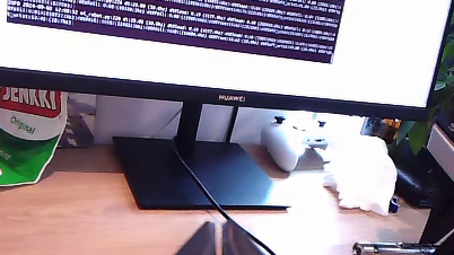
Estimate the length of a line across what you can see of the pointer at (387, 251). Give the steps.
Real size ≈ 8.6 cm
Edges: (352, 251), (434, 251)
Size in the image = 434 − 352 = 82 px
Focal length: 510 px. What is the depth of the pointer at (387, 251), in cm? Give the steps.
Distance = focal length × real size / size in the image = 510 × 8.6 / 82 = 53.5 cm
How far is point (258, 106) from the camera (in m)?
0.58
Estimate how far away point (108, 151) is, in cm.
66.1
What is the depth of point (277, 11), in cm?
55.0
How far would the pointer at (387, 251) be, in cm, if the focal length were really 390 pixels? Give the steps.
Distance = focal length × real size / size in the image = 390 × 8.6 / 82 = 40.9 cm
